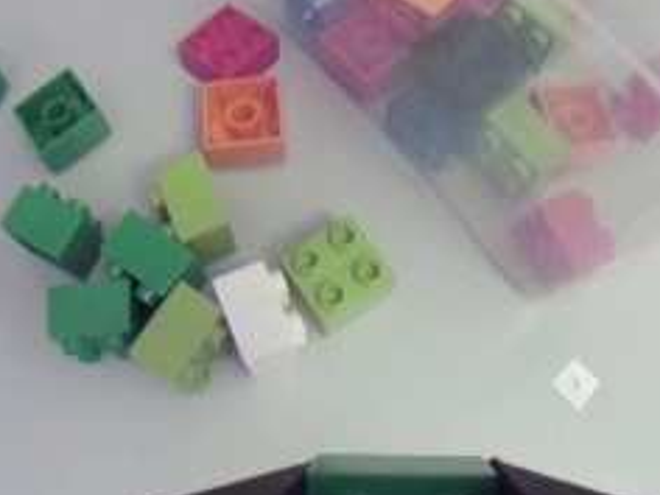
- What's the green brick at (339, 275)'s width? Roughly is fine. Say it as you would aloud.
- Thirty-two millimetres.
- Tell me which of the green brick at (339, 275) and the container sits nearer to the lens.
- The container.
